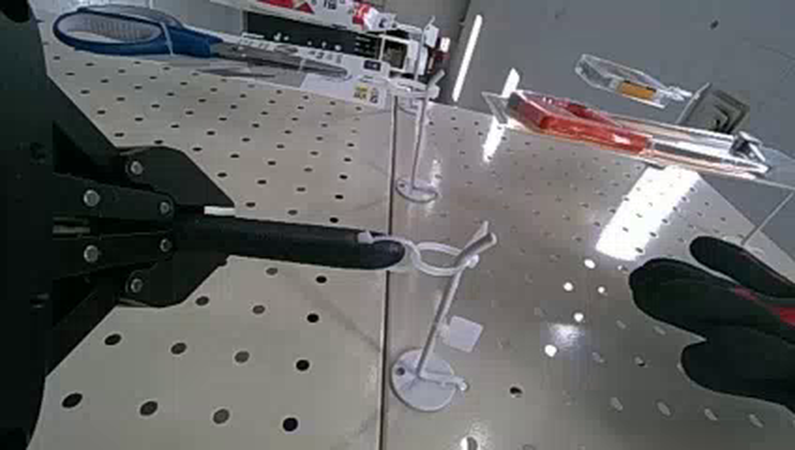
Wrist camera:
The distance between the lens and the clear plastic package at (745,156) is 324 millimetres.
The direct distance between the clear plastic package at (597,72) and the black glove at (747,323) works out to 347 millimetres.
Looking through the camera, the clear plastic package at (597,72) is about 427 millimetres away.
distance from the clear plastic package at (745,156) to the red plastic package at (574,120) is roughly 165 millimetres
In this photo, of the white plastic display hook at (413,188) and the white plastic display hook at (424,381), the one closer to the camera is the white plastic display hook at (424,381).
